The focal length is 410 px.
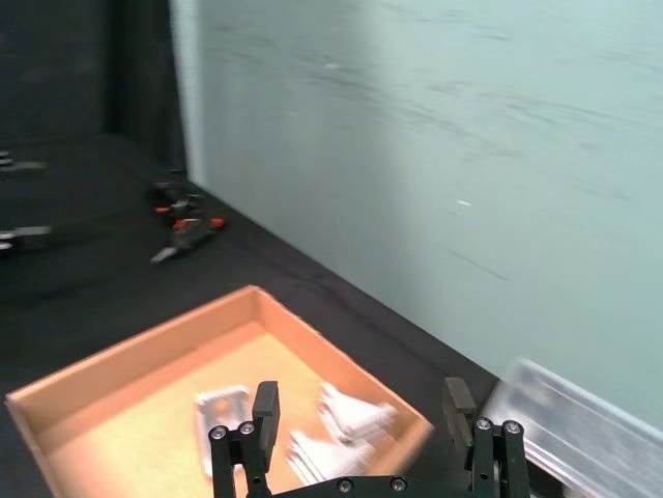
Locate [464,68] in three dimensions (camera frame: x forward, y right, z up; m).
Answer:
(0.582, 0.192, 0.259)

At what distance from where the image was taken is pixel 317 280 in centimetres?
48.0

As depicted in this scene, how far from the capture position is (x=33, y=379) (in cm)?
31.6

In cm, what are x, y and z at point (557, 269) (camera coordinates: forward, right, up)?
(57.9, 32.4, -2.8)

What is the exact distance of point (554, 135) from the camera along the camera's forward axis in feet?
1.740

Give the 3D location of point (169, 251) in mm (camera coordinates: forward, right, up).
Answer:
(463, -183, -2)

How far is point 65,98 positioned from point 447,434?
874mm

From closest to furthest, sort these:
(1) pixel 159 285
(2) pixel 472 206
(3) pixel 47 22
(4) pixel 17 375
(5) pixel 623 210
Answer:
1. (4) pixel 17 375
2. (1) pixel 159 285
3. (5) pixel 623 210
4. (2) pixel 472 206
5. (3) pixel 47 22

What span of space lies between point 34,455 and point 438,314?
632 mm

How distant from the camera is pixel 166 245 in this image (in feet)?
1.608

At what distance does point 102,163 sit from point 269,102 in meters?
0.372

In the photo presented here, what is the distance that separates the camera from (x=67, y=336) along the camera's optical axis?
1.166 feet

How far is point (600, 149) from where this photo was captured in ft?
1.643

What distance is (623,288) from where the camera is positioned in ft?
1.739

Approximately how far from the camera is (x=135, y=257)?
46.3 centimetres

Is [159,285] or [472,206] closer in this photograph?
[159,285]

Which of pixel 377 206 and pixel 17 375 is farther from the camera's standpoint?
pixel 377 206

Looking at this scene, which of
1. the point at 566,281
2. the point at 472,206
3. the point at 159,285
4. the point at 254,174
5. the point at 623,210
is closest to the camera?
the point at 159,285

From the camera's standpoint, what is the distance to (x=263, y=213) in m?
1.019

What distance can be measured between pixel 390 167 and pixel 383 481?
25.76 inches

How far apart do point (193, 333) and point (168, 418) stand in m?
0.074

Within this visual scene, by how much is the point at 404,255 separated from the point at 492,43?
36.9cm

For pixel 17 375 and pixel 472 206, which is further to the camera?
pixel 472 206
